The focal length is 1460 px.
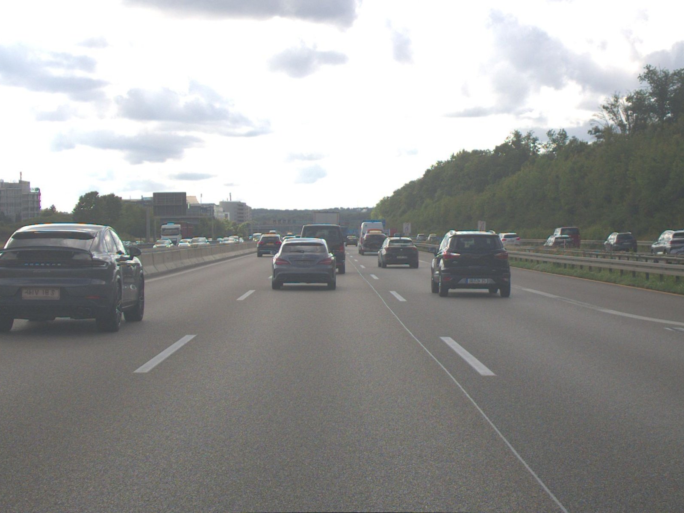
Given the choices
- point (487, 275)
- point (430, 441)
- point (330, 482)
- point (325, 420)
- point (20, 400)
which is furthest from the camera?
point (487, 275)

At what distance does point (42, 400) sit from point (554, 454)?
16.8 feet

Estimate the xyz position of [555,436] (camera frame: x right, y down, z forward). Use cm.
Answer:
(161, 135, 1107)

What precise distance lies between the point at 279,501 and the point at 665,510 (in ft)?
7.05

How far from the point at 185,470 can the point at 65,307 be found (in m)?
11.0

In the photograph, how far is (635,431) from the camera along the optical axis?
37.5ft

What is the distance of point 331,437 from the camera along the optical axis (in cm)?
1088

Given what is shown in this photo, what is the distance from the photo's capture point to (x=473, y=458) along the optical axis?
9923 mm

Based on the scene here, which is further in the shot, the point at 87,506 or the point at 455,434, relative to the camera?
the point at 455,434

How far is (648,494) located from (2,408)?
599cm

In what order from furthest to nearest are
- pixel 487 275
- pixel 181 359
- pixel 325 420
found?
pixel 487 275
pixel 181 359
pixel 325 420

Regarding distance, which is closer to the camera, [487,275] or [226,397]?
[226,397]

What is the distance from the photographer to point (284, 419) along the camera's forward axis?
11.9 m

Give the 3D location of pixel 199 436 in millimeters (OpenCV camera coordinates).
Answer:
(-1066, 1337, 10938)

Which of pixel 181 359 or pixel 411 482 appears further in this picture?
pixel 181 359

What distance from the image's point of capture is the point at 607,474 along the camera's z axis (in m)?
9.34

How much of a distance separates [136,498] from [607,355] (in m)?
11.2

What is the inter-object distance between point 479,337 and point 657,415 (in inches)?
351

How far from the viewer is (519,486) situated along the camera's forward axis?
8.83m

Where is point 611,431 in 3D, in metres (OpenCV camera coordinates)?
(2.08, 1.34, 11.31)

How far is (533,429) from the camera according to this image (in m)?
11.5

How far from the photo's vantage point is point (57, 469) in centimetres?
931

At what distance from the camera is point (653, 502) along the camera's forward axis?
831 centimetres
